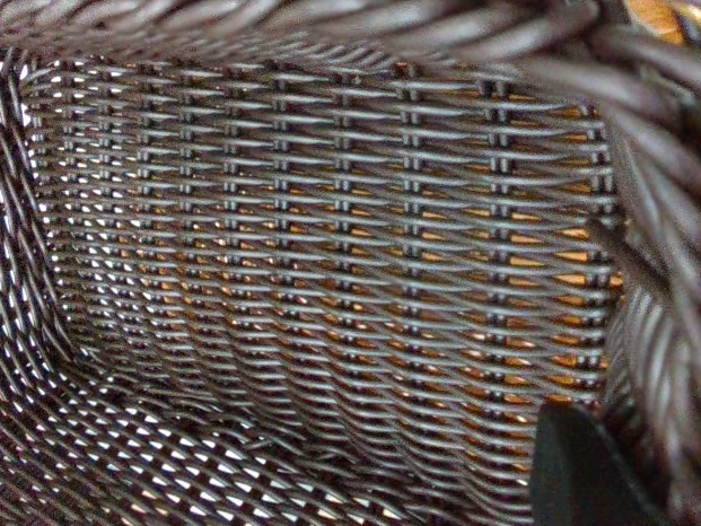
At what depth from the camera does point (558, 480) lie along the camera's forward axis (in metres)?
0.10

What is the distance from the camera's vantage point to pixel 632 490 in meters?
0.09

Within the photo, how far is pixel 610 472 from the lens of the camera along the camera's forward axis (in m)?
0.10

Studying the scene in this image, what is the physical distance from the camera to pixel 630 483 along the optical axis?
95 millimetres

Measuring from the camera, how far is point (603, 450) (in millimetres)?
104

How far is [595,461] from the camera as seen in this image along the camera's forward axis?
0.10 m
